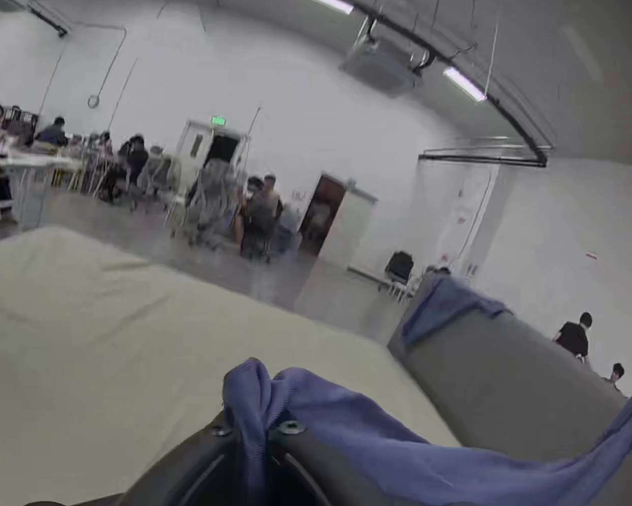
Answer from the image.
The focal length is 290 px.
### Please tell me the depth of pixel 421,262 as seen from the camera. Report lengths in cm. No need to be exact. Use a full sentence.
Relative to the camera, pixel 421,262 sits at a depth of 845 cm.

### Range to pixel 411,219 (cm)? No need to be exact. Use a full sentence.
Pixel 411,219 is at a depth of 813 cm.

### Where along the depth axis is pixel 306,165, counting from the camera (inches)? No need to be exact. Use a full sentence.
In this image, the depth of pixel 306,165 is roughly 282 in.

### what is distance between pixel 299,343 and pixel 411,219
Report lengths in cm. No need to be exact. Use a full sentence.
The distance of pixel 299,343 from pixel 411,219 is about 764 cm.

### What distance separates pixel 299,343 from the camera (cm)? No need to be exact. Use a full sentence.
Pixel 299,343 is at a depth of 116 cm.

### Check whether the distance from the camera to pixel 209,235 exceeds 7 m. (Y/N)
N

